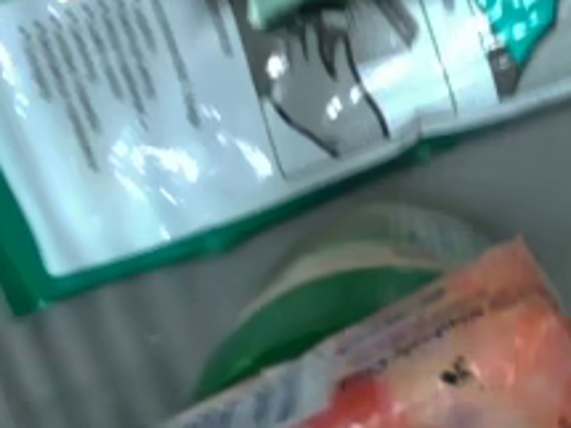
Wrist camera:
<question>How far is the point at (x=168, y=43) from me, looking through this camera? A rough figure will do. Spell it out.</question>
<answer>One hundred eighty-four millimetres</answer>
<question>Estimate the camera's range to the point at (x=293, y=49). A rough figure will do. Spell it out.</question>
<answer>One hundred seventy-nine millimetres</answer>
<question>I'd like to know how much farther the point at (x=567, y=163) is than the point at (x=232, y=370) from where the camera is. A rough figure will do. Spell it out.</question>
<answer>Sixty-five millimetres</answer>
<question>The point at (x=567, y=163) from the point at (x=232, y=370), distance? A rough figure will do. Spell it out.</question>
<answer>One hundred one millimetres</answer>
